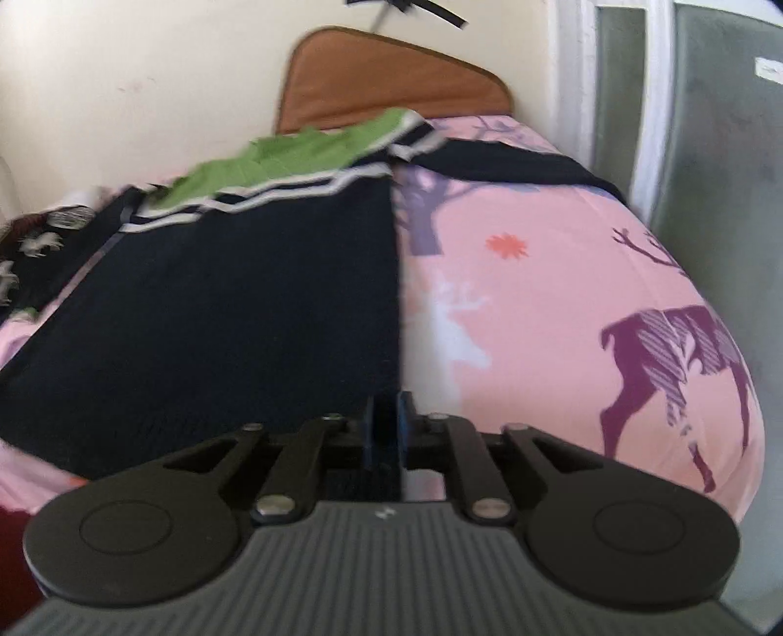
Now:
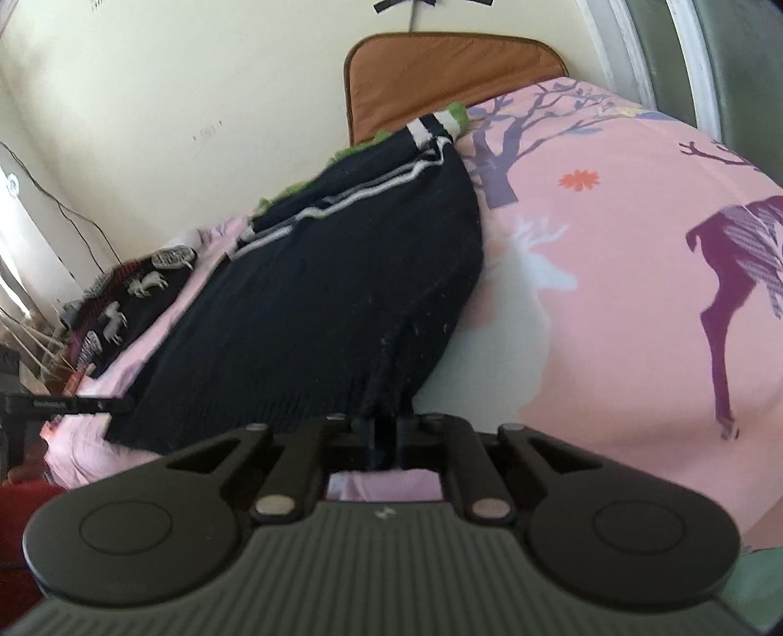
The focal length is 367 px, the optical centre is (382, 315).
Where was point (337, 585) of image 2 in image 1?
on the gripper
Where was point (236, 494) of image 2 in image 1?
on the gripper
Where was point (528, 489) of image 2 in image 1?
on the gripper
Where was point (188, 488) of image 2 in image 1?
on the gripper
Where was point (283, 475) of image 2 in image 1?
on the gripper
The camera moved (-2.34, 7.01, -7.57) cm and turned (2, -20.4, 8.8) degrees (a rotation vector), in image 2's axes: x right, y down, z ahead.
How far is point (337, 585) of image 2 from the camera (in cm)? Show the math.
Same point in image 1: it moves with the camera, so can't triangulate
Estimated depth ≈ 4.0 cm
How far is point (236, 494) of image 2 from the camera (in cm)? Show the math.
Same point in image 1: it moves with the camera, so can't triangulate
Estimated depth ≈ 6.3 cm
